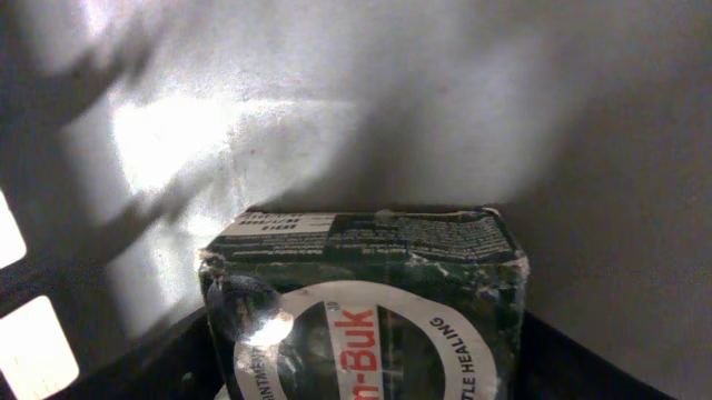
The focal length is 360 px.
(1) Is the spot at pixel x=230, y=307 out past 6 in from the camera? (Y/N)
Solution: N.
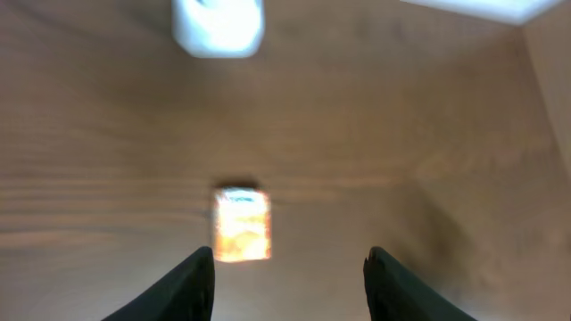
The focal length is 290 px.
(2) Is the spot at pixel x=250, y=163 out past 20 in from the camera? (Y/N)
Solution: N.
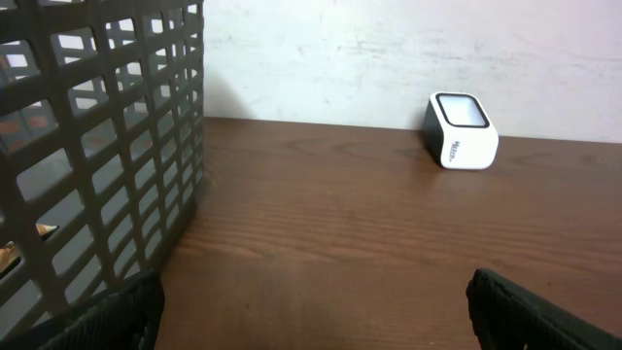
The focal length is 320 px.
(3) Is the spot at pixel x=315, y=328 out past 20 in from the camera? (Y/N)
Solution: N.
